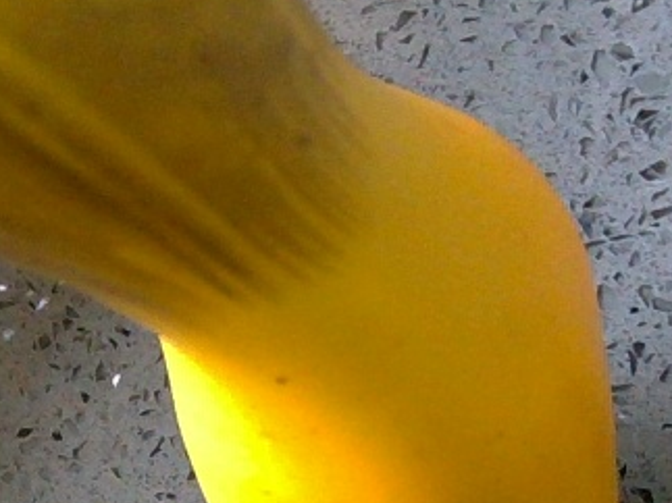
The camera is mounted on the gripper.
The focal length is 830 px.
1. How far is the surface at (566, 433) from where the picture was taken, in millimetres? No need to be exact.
Roughly 60 mm
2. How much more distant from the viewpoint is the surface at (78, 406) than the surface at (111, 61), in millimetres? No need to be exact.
Roughly 86 mm
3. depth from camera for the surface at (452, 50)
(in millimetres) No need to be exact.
Roughly 119 mm
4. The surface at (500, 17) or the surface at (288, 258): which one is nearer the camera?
The surface at (288, 258)
